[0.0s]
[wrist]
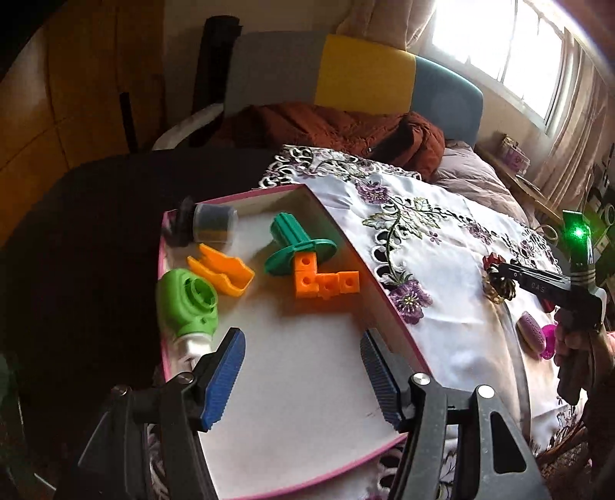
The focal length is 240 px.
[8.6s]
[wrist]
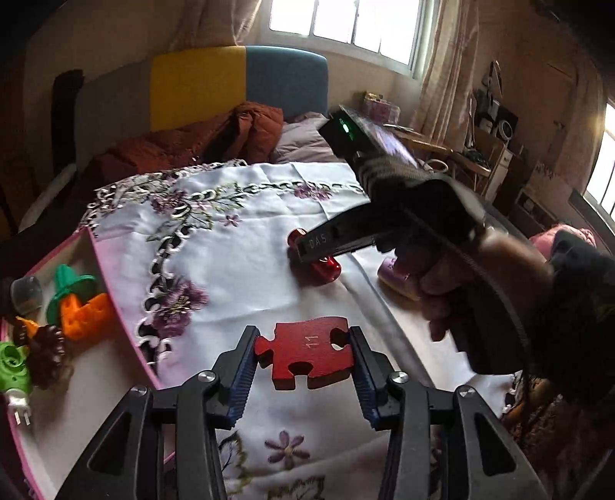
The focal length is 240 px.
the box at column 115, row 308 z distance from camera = 14.4 cm
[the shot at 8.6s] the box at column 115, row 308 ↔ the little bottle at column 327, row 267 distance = 19.8 cm
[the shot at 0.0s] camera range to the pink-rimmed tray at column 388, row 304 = 19.5 cm
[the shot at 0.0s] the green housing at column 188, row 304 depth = 15.8 cm
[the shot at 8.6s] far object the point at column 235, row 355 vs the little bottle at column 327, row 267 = the little bottle at column 327, row 267
